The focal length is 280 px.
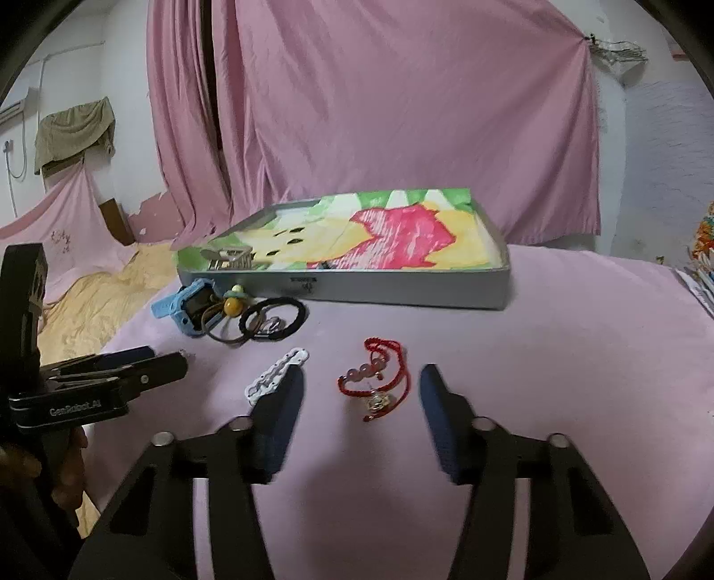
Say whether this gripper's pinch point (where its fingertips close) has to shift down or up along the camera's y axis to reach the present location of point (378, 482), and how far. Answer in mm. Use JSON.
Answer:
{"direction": "down", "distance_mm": 49}

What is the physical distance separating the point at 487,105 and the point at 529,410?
3.285 feet

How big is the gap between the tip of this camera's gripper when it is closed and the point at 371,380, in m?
0.035

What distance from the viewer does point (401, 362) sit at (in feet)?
0.539

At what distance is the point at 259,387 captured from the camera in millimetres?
157

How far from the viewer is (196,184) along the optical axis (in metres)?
1.304

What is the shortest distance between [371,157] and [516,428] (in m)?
0.967

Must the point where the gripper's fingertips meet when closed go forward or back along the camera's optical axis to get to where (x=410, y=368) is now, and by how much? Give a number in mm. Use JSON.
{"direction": "forward", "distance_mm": 36}

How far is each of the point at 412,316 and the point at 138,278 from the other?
1687 mm

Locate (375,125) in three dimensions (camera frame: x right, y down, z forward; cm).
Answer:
(6.0, -62.3, 82.8)

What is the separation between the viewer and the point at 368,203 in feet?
1.323

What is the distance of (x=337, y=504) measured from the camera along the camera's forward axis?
0.331 ft

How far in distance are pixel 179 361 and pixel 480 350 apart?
0.663ft

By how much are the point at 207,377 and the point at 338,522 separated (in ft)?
0.445

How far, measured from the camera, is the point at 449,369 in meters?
0.160

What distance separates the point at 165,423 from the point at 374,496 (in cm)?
14.3

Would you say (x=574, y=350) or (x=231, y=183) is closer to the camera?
(x=574, y=350)

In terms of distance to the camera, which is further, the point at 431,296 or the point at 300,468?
the point at 431,296

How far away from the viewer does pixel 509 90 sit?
0.637 m

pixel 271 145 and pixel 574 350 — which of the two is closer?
pixel 574 350

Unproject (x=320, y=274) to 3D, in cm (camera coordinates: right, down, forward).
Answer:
(-3.0, -2.0, 21.0)

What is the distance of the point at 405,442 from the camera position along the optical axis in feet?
0.411

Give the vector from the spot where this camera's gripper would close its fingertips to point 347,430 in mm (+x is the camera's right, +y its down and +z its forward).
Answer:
(-7, 33, 6)

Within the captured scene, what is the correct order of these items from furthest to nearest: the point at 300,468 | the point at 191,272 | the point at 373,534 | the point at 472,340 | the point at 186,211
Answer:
the point at 186,211
the point at 191,272
the point at 472,340
the point at 300,468
the point at 373,534

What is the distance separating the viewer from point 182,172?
4.227ft

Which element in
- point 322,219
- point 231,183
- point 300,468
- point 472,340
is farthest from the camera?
point 231,183

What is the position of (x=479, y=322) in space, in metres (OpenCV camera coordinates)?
(0.090, 0.016, 0.191)
